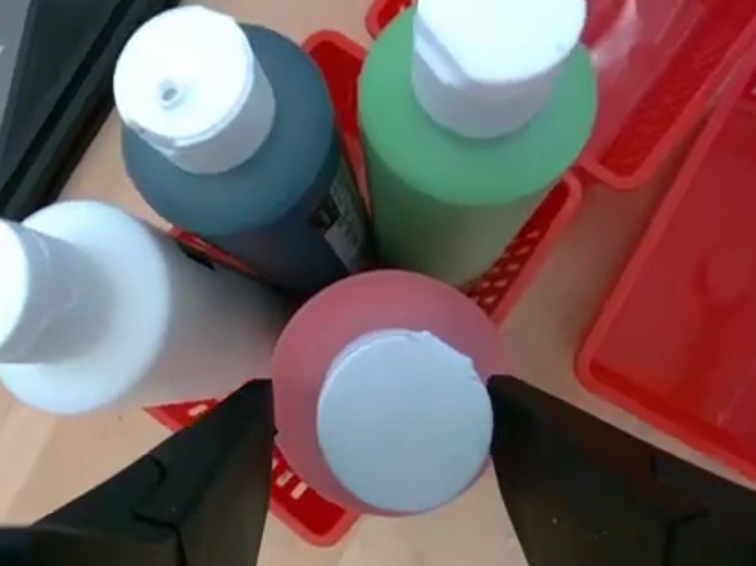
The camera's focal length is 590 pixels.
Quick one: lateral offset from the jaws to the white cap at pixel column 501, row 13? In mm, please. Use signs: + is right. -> 18
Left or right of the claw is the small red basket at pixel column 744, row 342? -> right
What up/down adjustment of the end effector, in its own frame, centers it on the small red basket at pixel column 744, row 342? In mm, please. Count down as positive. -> 40
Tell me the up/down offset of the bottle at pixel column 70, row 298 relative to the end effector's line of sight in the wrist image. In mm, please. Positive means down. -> -17
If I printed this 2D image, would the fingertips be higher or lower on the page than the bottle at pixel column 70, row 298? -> lower
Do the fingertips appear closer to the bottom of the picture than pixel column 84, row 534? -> no
